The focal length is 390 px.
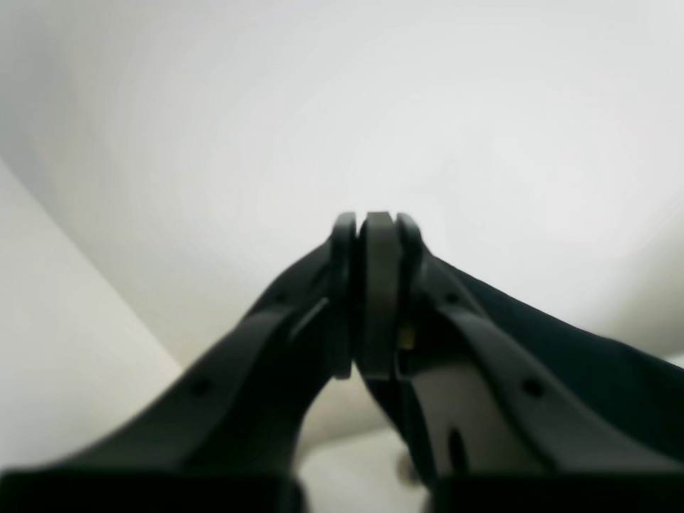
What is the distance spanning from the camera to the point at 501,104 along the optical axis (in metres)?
0.459

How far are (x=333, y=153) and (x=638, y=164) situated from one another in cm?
40.2

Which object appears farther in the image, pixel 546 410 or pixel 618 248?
pixel 618 248

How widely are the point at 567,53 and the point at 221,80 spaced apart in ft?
1.326

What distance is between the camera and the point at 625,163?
1.573 feet

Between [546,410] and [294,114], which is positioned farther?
[294,114]

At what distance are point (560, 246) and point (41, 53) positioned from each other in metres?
0.718

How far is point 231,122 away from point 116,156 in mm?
167

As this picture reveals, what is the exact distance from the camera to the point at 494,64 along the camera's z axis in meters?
0.438

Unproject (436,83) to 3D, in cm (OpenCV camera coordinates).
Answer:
(11.3, -20.6, 45.5)

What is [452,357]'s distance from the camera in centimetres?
7.7

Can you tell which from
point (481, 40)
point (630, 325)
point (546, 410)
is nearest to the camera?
point (546, 410)

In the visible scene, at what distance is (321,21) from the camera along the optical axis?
43.4 centimetres

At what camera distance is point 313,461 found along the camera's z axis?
732 mm

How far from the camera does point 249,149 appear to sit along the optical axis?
1.694ft

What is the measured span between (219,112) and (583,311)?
0.618 metres

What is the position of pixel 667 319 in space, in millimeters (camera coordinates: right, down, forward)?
(533, 103, 588)

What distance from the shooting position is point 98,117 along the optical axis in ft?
1.675

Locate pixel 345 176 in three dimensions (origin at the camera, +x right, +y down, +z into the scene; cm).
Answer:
(0.6, -10.8, 52.5)

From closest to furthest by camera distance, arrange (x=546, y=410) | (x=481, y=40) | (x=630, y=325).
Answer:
(x=546, y=410) → (x=481, y=40) → (x=630, y=325)

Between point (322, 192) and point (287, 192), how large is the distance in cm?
4.8

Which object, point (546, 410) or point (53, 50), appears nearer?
point (546, 410)

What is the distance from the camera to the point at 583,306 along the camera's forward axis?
599mm
